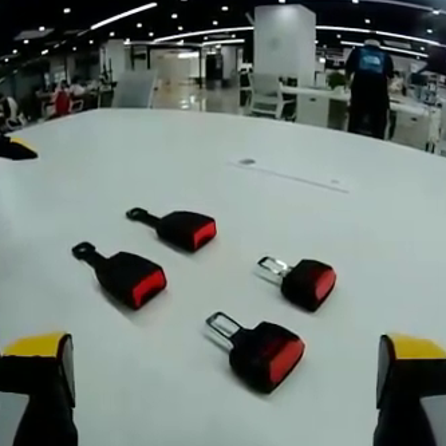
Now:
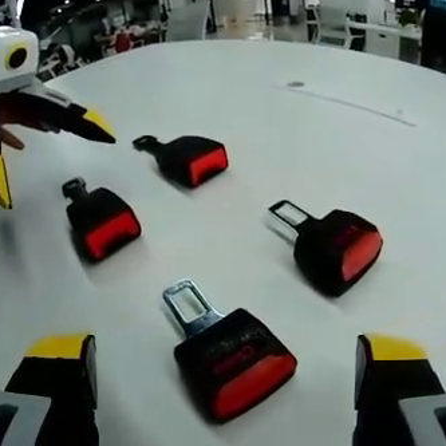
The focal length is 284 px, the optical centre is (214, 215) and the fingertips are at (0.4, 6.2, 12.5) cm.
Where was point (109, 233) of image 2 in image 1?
[146, 287]
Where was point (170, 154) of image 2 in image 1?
[169, 226]
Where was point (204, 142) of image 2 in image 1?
[196, 217]
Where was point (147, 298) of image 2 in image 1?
[186, 329]
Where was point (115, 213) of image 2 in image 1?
[150, 272]
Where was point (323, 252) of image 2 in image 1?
[302, 284]
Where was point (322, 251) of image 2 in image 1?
[301, 283]
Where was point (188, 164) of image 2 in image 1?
[192, 234]
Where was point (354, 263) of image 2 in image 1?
[321, 290]
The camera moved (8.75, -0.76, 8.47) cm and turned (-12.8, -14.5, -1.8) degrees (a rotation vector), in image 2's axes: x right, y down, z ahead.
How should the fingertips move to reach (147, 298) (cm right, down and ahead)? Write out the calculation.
In image 1: (186, 329)
Lens distortion: small
Corrected for the turn = (186, 329) rotated by (12.8, 14.5, 1.8) degrees = (256, 261)
Shift in x = 256 - 147 = 109 px
Pixels from centre = 256 - 214 = 42 px
Depth = (focal length × move right - pixels from centre × move ahead) / shift = (284 × 8.75 - 42 × 8.47) / 109 = (2485 - 355.74) / 109 = 2129.26 / 109 = 19.5 cm
Right of the camera ≈ -4.8 cm
Down from the camera ≈ 5.9 cm
From the fingertips = (right, down, depth) - fingertips = (-4.8, 5.9, 19.5) - (0.4, 6.2, 12.5) = (-5.2, -0.3, 7.0) cm
If I closed now, would that point be between the fingertips? no
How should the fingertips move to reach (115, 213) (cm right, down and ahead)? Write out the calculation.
In image 1: (150, 272)
Lens distortion: small
Corrected for the turn = (150, 272) rotated by (12.8, 14.5, 1.8) degrees = (223, 206)
Shift in x = 223 - 115 = 108 px
Pixels from centre = 223 - 214 = 9 px
Depth = (focal length × move right - pixels from centre × move ahead) / shift = (284 × 8.75 - 9 × 8.47) / 108 = (2485 - 76.23) / 108 = 2408.77 / 108 = 22.3 cm
Right of the camera ≈ -8.0 cm
Down from the camera ≈ -0.2 cm
From the fingertips = (right, down, depth) - fingertips = (-8.0, -0.2, 22.3) - (0.4, 6.2, 12.5) = (-8.4, -6.4, 9.8) cm
If I closed now, would that point be between the fingertips? no
